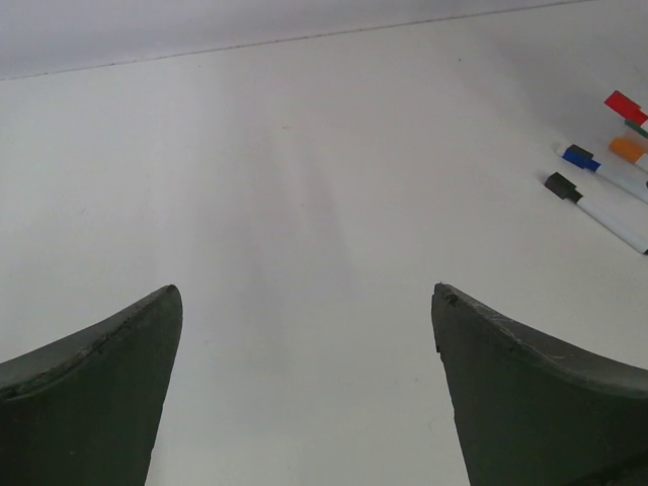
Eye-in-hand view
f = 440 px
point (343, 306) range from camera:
34.2 cm
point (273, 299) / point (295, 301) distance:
1.7 cm
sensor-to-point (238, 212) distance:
40.0 cm
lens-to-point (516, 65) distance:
53.7 cm
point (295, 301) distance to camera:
34.5 cm
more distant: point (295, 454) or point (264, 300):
Point (264, 300)
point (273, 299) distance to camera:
34.6 cm
